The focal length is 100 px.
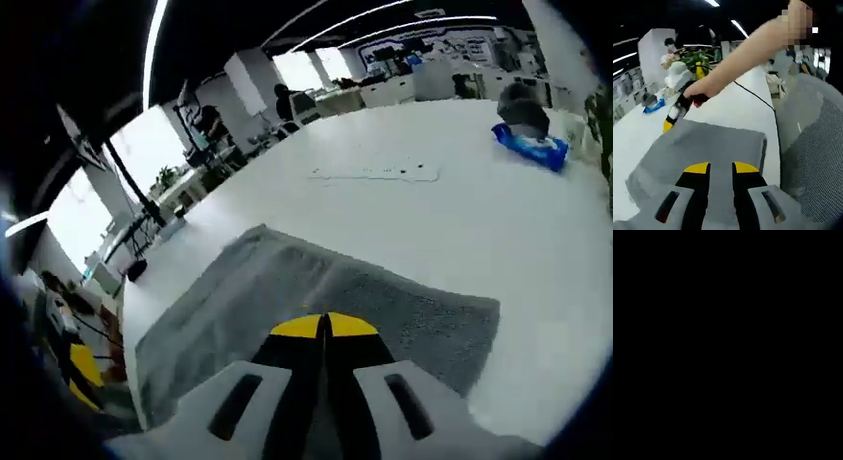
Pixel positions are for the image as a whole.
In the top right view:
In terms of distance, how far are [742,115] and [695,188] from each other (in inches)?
13.33

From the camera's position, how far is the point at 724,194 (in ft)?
0.514

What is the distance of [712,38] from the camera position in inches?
60.63

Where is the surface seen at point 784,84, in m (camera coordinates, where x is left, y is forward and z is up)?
(-0.635, 0.976, 0.347)

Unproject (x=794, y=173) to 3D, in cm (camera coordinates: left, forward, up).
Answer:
(-14.5, 15.4, -12.4)

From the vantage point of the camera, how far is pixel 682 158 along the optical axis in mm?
239

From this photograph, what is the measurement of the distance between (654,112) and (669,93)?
0.761 feet

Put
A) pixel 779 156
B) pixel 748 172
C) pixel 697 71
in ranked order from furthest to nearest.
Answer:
pixel 697 71
pixel 779 156
pixel 748 172

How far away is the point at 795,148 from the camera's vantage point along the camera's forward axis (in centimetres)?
19.7

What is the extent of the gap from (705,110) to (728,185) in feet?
1.102

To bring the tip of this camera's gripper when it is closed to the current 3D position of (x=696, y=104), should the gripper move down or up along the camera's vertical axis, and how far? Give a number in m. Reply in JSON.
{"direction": "up", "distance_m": 0.082}

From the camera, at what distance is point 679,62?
22.2 centimetres

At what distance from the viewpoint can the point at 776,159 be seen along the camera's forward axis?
209 mm

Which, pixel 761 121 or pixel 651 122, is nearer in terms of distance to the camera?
pixel 761 121

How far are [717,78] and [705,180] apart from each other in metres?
0.207

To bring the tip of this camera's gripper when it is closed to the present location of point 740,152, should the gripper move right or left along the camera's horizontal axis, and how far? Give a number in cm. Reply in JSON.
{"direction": "right", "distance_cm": 4.0}

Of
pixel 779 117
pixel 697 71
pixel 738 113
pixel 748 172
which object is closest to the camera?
pixel 748 172

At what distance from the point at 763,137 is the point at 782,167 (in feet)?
0.352

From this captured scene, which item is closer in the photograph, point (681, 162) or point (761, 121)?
point (681, 162)

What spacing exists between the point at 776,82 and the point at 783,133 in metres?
0.890

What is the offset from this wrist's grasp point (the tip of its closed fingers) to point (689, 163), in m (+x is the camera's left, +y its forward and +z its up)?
(0.092, 0.102, -0.073)

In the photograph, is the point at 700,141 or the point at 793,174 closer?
the point at 793,174

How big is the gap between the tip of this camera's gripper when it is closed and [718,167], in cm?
11.5

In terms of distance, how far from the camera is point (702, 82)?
230 millimetres

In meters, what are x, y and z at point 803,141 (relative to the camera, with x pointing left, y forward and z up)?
(-0.174, 0.179, -0.059)

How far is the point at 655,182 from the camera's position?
0.171m

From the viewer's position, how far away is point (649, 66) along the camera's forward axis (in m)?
2.305
